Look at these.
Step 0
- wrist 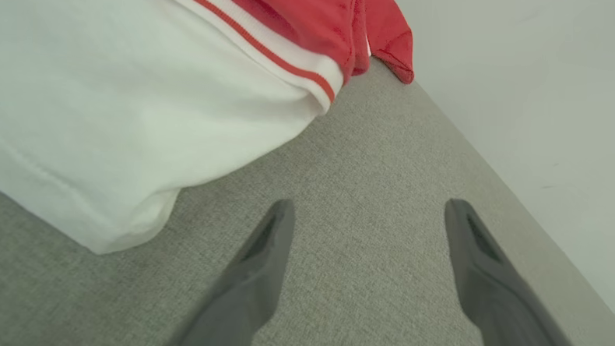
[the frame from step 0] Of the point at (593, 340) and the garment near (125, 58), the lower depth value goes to the garment near (125, 58).
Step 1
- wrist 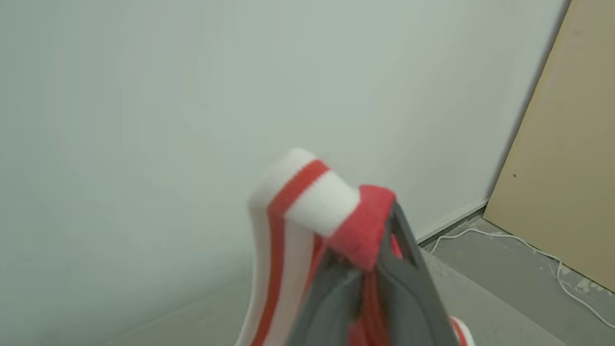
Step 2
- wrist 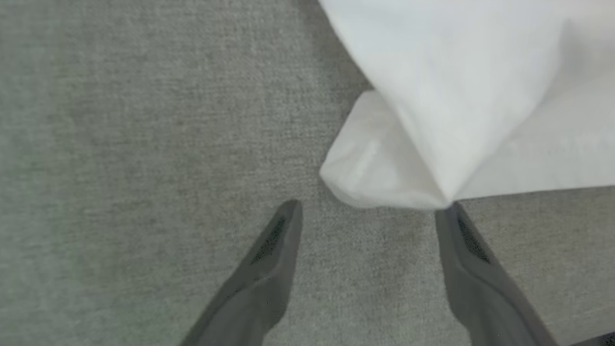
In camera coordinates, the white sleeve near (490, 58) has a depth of seven centimetres.
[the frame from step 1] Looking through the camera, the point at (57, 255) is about forty-four centimetres away.
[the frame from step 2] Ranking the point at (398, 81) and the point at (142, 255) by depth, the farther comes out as the point at (142, 255).
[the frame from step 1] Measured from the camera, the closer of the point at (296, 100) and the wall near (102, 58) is the wall near (102, 58).
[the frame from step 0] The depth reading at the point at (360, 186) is twenty-three centimetres.
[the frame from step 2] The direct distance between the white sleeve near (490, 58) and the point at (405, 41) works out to two centimetres.
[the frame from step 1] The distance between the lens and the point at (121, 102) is forty-two centimetres.
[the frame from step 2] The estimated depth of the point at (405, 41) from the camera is seven centimetres.
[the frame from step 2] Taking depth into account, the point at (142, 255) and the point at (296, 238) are four centimetres apart.
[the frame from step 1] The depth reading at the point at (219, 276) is sixty centimetres.
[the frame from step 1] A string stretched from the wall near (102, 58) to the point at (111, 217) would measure eighteen centimetres.
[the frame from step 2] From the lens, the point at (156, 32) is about ten centimetres away.
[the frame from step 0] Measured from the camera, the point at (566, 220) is sixty-two centimetres away.
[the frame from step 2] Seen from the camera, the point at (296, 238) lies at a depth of ten centimetres.
